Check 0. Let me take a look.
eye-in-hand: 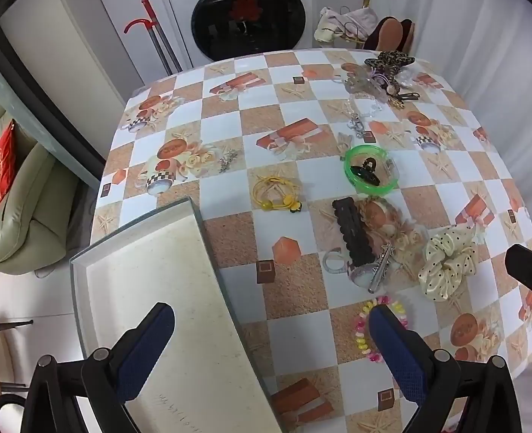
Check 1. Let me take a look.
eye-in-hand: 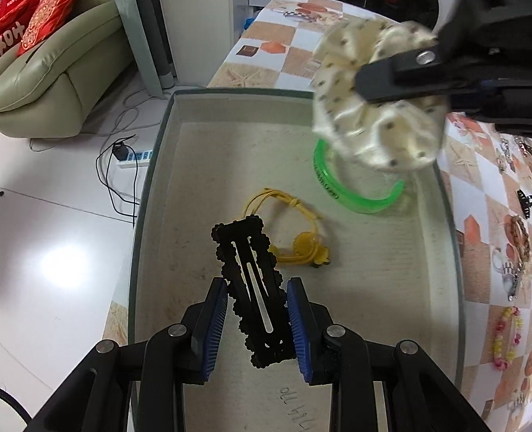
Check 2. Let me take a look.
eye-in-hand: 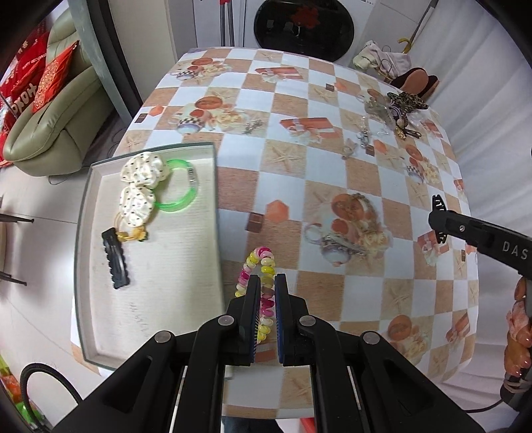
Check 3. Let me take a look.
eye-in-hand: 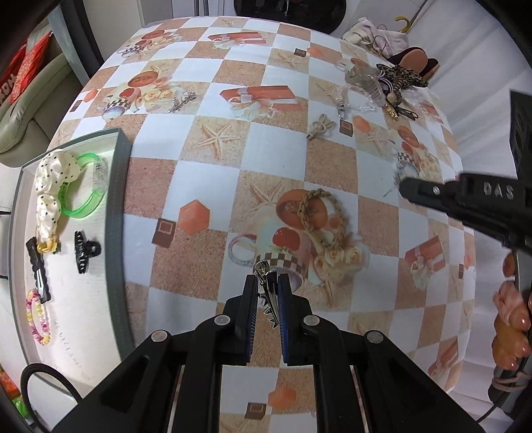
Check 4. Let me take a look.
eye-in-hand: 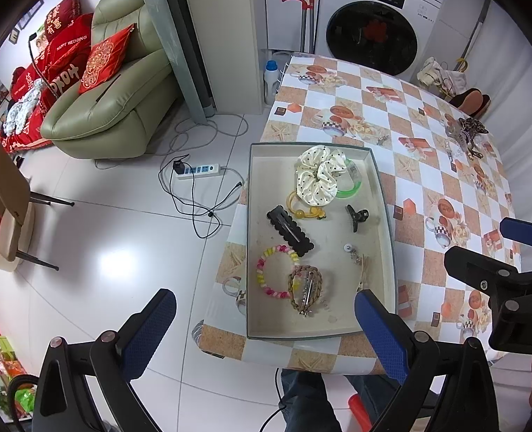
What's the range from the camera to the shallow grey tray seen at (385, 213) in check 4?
The distance from the camera to the shallow grey tray seen at (385, 213) in check 4 is 29.8 centimeters.

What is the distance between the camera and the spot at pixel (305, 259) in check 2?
The z-distance from the camera to the spot at pixel (305, 259) in check 2 is 25.6 centimeters.

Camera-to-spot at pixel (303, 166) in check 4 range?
The camera sees the spot at pixel (303, 166) in check 4 at a depth of 31.9 centimeters.

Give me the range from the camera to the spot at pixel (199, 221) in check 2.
The camera sees the spot at pixel (199, 221) in check 2 at a depth of 25.1 centimeters.

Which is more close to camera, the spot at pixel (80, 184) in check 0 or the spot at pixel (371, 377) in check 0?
Comparing how far the spot at pixel (80, 184) in check 0 and the spot at pixel (371, 377) in check 0 are from the camera, the nearer is the spot at pixel (371, 377) in check 0.

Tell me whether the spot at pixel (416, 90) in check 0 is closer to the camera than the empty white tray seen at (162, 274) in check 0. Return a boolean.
false

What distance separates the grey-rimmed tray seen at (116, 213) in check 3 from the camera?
The z-distance from the camera to the grey-rimmed tray seen at (116, 213) in check 3 is 15.7 centimeters.

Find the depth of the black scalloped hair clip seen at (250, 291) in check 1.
The distance from the camera to the black scalloped hair clip seen at (250, 291) in check 1 is 11.9 centimeters.

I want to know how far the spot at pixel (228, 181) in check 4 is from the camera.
Along the camera's viewing axis, the spot at pixel (228, 181) in check 4 is 100.6 centimeters out.

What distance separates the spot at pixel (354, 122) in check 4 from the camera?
The estimated depth of the spot at pixel (354, 122) in check 4 from the camera is 40.1 centimeters.

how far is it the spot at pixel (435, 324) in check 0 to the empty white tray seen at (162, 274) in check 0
From the spot at pixel (435, 324) in check 0 to the empty white tray seen at (162, 274) in check 0 it is 33.6 centimeters.

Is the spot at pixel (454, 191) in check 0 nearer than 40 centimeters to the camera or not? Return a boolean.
true

